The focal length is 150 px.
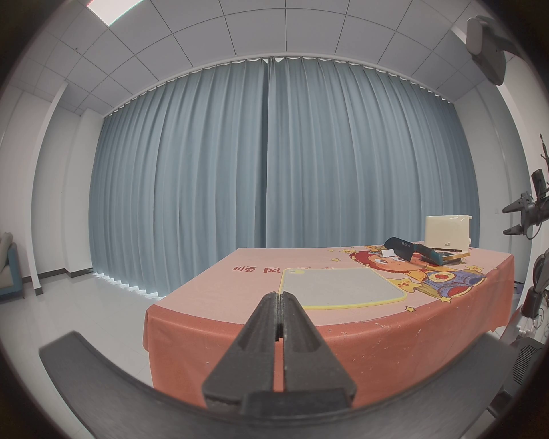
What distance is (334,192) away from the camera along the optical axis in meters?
1.195

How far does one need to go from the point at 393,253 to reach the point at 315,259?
0.310 metres

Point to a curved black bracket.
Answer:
(114, 377)

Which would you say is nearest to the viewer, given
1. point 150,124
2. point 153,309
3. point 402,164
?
point 153,309

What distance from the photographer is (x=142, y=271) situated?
131.1cm

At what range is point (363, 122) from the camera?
1184mm

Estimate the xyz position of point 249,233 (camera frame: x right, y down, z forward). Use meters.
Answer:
(-0.199, 0.116, 1.218)

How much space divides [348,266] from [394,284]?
173 mm

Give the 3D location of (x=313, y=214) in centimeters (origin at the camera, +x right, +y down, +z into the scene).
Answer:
(33.2, -3.5, 120.5)

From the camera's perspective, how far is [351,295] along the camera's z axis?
0.241 metres

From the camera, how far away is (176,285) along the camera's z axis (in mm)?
1290

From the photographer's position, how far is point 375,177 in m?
1.167

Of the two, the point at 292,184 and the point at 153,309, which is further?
the point at 292,184

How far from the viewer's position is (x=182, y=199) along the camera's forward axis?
128.1 centimetres

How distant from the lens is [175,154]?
1.279m

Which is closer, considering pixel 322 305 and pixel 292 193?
pixel 322 305

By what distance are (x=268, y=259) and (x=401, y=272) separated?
17.05 inches

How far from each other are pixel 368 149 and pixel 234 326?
161.4cm
